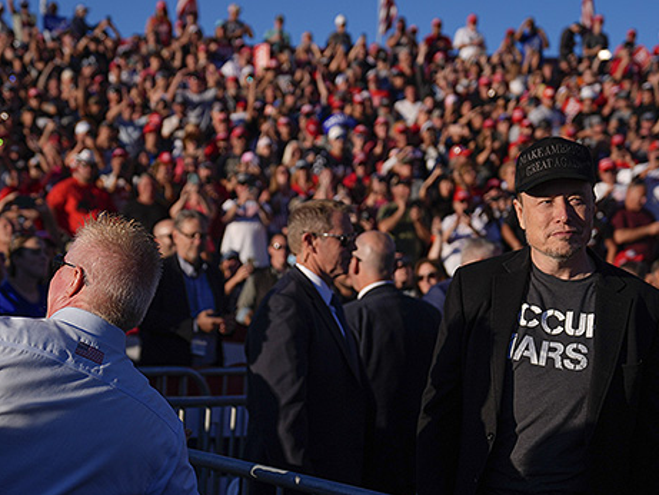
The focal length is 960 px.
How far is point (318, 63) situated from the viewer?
19.6m

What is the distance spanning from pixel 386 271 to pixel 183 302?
79.7 inches

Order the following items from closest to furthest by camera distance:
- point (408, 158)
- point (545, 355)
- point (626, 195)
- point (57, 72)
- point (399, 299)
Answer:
point (545, 355) → point (399, 299) → point (626, 195) → point (408, 158) → point (57, 72)

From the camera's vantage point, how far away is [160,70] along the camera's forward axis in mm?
17878

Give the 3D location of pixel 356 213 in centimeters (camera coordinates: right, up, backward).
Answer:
(31, 38, -1103)

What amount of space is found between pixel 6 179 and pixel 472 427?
871 centimetres

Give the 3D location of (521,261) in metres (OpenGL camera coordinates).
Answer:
(0.69, -0.05, -3.45)

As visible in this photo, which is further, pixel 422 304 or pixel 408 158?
pixel 408 158

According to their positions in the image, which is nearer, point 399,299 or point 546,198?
point 546,198

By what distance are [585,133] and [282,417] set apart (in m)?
12.7

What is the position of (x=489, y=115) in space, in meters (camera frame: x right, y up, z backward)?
(2.80, 2.32, -16.96)

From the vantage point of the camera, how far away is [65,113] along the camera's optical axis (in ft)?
51.5

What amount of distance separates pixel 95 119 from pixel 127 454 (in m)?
13.5

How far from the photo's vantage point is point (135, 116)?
48.9ft

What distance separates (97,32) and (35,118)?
552cm

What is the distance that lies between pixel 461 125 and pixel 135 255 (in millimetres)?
13436

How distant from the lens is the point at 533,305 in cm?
336

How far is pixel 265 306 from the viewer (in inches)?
170

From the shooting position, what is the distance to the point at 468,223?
1048cm

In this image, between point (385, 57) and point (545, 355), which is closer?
point (545, 355)

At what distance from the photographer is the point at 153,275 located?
2.63 m

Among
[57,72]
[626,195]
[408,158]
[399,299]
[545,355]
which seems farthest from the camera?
[57,72]

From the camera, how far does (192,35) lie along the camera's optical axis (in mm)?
19933
